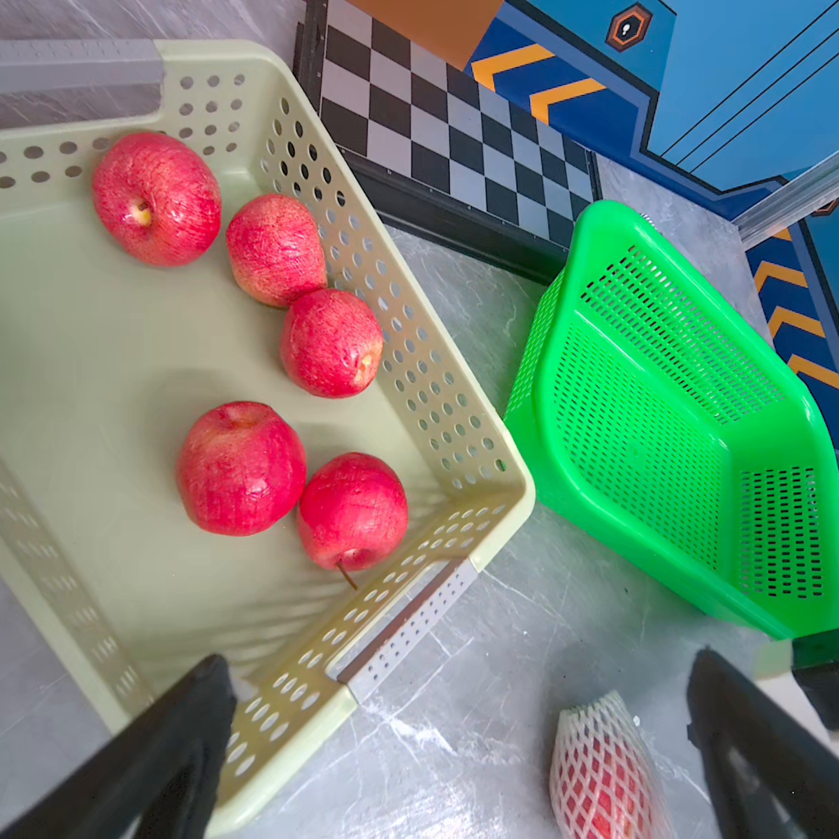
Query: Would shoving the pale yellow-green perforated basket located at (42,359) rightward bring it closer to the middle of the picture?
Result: yes
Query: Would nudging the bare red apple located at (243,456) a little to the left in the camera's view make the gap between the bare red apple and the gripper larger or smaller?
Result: larger
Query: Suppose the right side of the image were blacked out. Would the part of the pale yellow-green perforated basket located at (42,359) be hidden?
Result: no
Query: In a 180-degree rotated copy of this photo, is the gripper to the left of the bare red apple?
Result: yes
